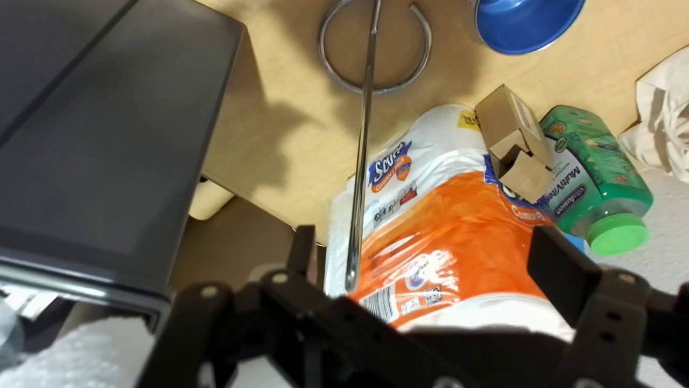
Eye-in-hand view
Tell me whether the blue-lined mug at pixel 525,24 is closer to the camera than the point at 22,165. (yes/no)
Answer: No
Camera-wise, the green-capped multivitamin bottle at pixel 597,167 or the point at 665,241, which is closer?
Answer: The green-capped multivitamin bottle at pixel 597,167
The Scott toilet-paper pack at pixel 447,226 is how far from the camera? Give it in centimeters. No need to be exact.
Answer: 43 centimeters
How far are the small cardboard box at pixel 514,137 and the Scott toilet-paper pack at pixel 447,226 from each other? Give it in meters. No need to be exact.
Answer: 0.14 meters
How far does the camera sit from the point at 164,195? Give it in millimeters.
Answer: 260 millimeters
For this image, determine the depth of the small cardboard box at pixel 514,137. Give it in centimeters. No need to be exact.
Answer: 47 centimeters
